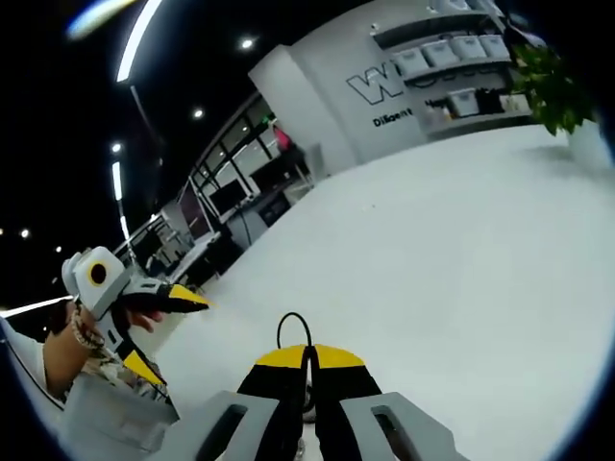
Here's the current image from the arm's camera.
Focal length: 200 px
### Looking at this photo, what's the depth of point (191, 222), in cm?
81.3 cm

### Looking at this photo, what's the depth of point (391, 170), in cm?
66.8 cm

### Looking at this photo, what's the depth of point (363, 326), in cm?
21.7 cm

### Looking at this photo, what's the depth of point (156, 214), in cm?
396.9 cm

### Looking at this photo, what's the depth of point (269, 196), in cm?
223.7 cm

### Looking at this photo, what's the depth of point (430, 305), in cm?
18.7 cm

